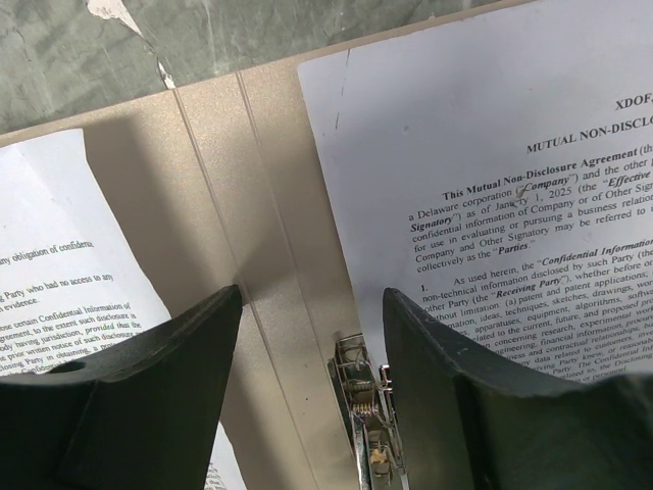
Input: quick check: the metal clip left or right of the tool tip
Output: right
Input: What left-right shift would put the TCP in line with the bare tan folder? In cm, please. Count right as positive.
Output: -3.4
